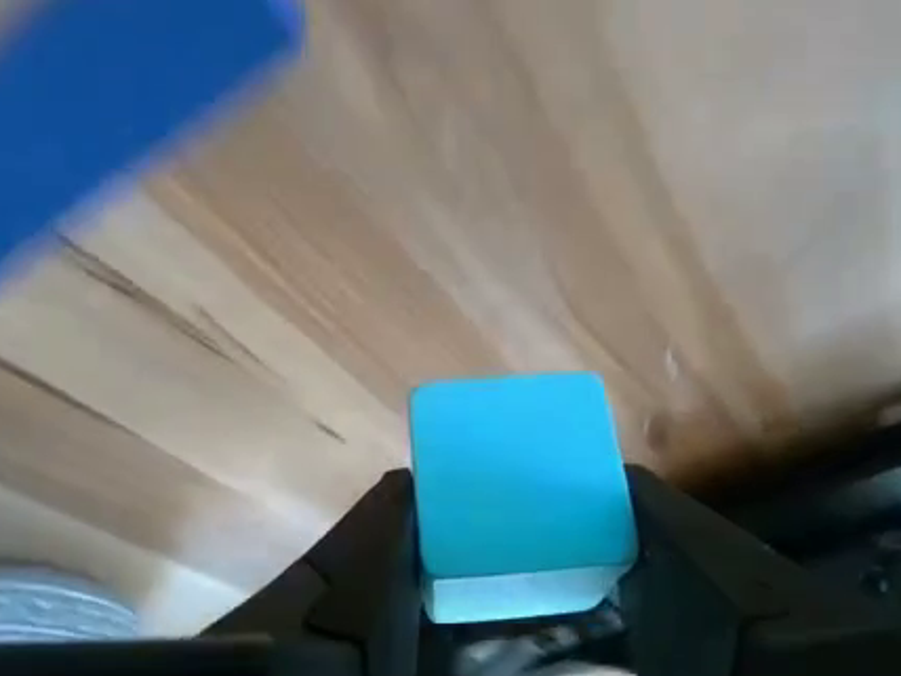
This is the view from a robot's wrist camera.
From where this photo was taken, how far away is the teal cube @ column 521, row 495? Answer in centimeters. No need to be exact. 9 centimeters
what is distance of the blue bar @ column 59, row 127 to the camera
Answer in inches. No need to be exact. 4 inches
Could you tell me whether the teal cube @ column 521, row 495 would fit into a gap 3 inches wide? yes
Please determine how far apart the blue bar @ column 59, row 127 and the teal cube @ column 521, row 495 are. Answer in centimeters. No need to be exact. 9 centimeters
